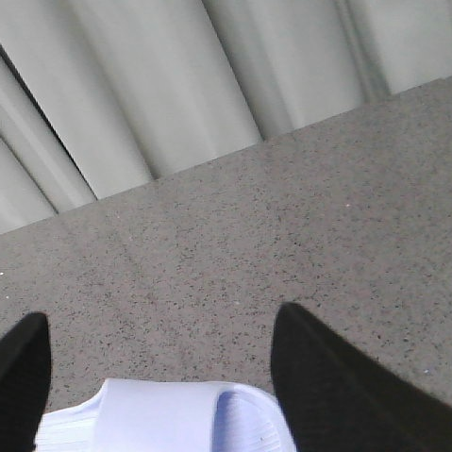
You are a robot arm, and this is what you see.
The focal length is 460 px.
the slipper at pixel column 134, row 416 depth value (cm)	29
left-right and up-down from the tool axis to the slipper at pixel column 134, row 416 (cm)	left 2 / down 15
